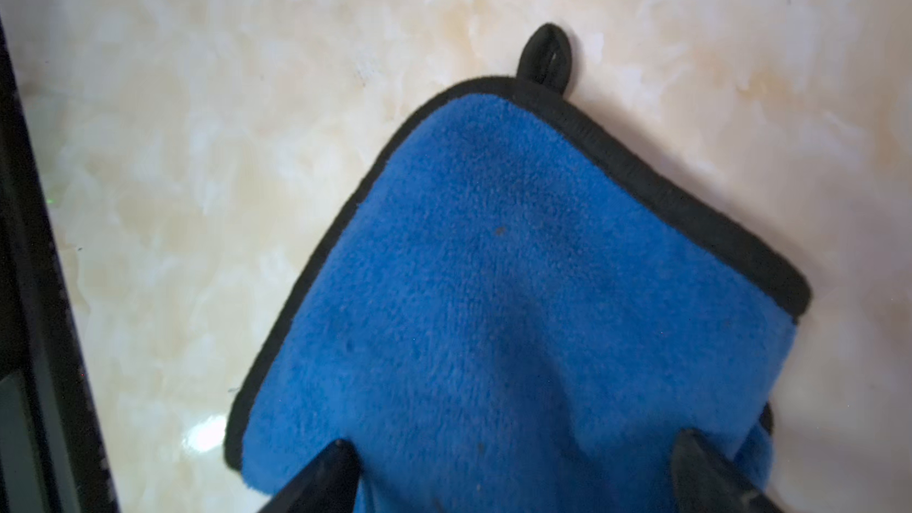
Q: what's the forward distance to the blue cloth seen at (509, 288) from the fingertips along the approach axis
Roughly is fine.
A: 1 in along the approach axis.
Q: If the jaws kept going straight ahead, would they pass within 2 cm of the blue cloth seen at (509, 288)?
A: No.
